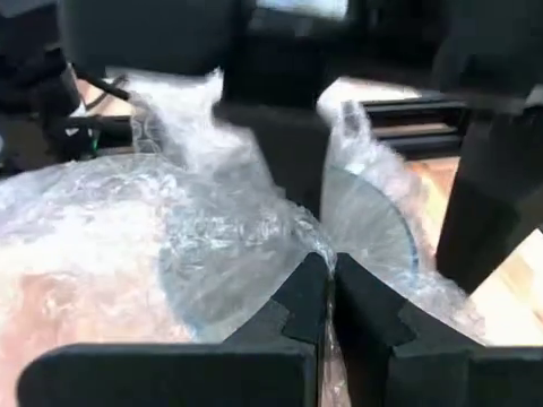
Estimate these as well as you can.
1. How far is the surface at [70, 149] away from the surface at [302, 287]?
25.6 centimeters.
2. I'd like to know how much farther the surface at [542, 292] is than the surface at [269, 358] from where the camera is.
19.6 centimeters.
3. Estimate how far the surface at [542, 292] lies from the surface at [153, 29] in the physical scene.
27.2 centimeters.
4. Please estimate how far the surface at [427, 88] lies from the surface at [89, 372].
10.0 centimeters.
5. Say which is more distant from the camera: the surface at [427, 88] or the surface at [70, 149].
The surface at [70, 149].
6. Where along the depth axis is the surface at [153, 29], counting from the camera?
8.8 centimeters.
7. Say whether the surface at [89, 372] sits closer to the lens than the surface at [302, 287] does. Reply YES or NO.
YES.
